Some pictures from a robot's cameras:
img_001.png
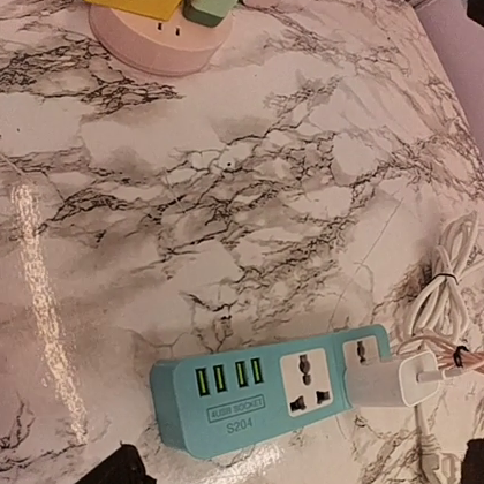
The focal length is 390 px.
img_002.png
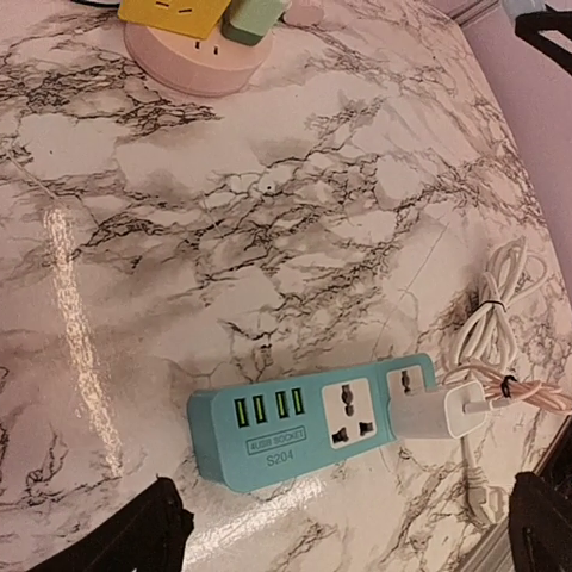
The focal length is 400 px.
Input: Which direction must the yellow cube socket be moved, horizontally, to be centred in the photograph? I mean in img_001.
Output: right
